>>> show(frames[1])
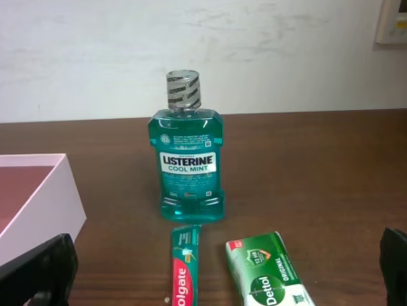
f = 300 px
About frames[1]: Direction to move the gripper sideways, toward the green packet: right.
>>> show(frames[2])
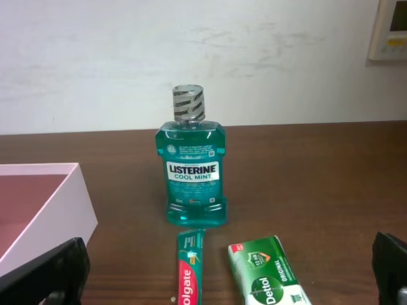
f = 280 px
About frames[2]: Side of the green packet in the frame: right.
